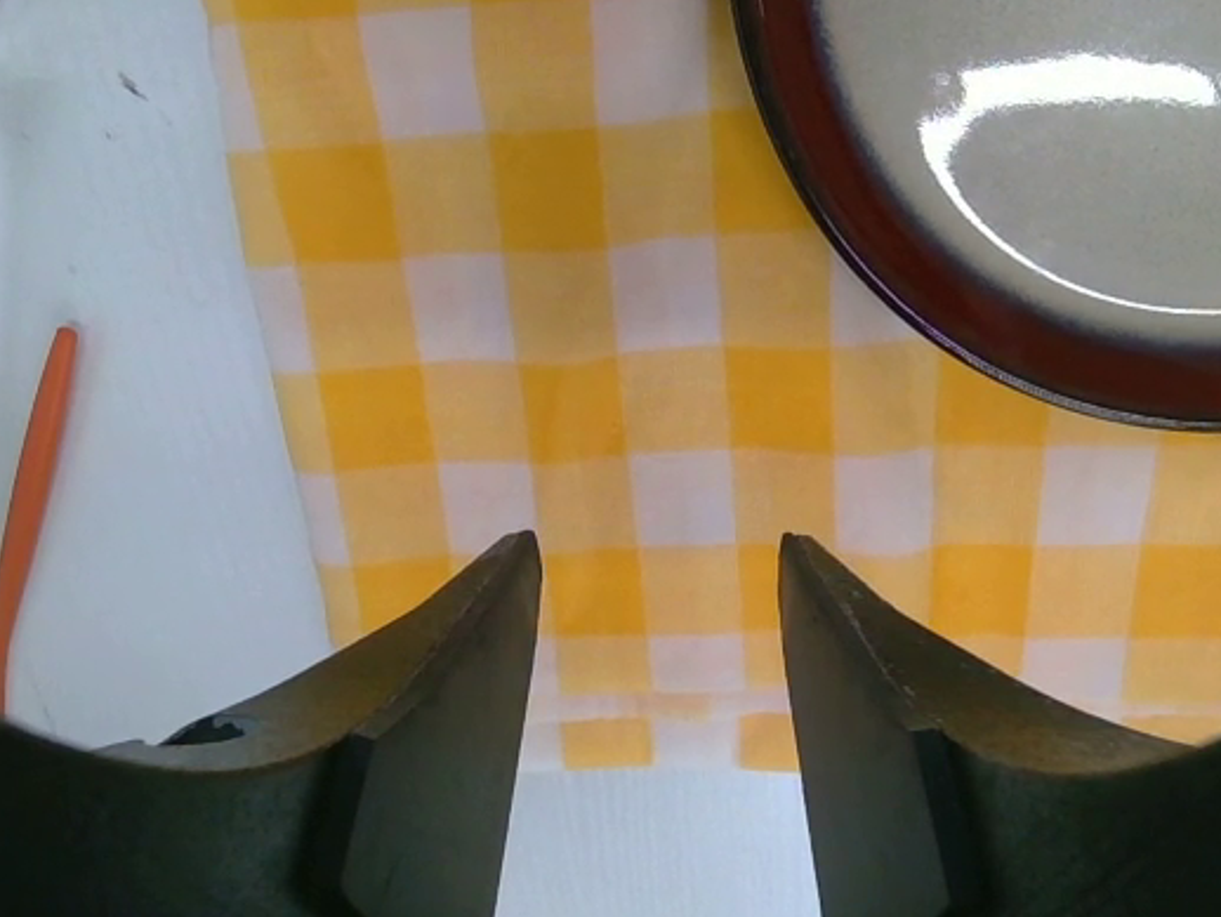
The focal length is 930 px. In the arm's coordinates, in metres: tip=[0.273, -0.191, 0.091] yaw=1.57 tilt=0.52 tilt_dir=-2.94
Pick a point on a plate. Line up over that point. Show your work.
Plate: pixel (1087, 107)
Spot straight below the gripper: (696, 408)
Error right in the picture ≈ 0.077 m
Error up in the picture ≈ 0.066 m
Picture right, in the arm's axes = (cos(yaw), sin(yaw)) = (cos(1.57), sin(1.57)) = (0.001, 1.000)
Picture up, in the arm's axes = (-sin(yaw), cos(yaw)) = (-1.000, 0.001)
Move = error right * picture right + error up * picture up = 0.077 * (0.001, 1.000) + 0.066 * (-1.000, 0.001) = (-0.066, 0.077) m
Target = tip + move = (0.273, -0.191) + (-0.066, 0.077) = (0.207, -0.114) m
Distance to move = sqrt((-0.066)^2 + 0.077^2) = 0.101 m
Lined up before the move (within 0.02 m)? 0.101 >= 0.02, so no
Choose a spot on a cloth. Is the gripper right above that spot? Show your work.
Cloth: pixel (557, 307)
Spot straight below the gripper: (696, 408)
Error right in the picture ≈ -0.031 m
Error up in the picture ≈ 0.024 m
Picture right, in the arm's axes = (cos(yaw), sin(yaw)) = (cos(1.57), sin(1.57)) = (0.001, 1.000)
Picture up, in the arm's axes = (-sin(yaw), cos(yaw)) = (-1.000, 0.001)
Move = error right * picture right + error up * picture up = -0.031 * (0.001, 1.000) + 0.024 * (-1.000, 0.001) = (-0.024, -0.031) m
Target = tip + move = (0.273, -0.191) + (-0.024, -0.031) = (0.249, -0.222) m
Distance to move = sqrt((-0.024)^2 + (-0.031)^2) = 0.039 m
Lined up (within 0.02 m)? 0.039 >= 0.02, so no
